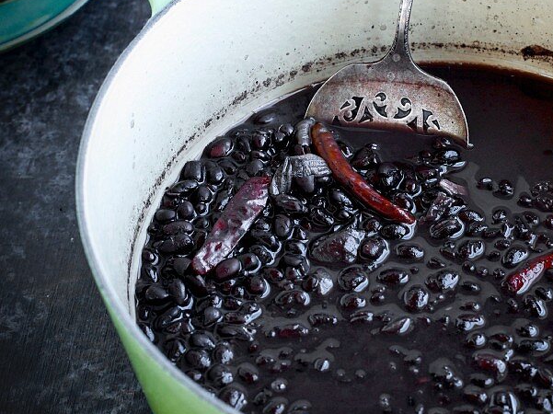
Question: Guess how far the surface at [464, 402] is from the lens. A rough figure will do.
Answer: The camera is 62 cm from the surface at [464, 402].

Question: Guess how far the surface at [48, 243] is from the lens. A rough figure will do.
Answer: The camera is 72 cm from the surface at [48, 243].

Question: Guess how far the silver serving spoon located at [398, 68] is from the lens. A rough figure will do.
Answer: The camera is 72 cm from the silver serving spoon located at [398, 68].

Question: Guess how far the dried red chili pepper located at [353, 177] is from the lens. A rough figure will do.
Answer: The camera is 69 cm from the dried red chili pepper located at [353, 177].

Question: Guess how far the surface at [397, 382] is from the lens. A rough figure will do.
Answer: The camera is 63 cm from the surface at [397, 382].

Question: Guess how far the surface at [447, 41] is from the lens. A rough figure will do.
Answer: The camera is 76 cm from the surface at [447, 41].

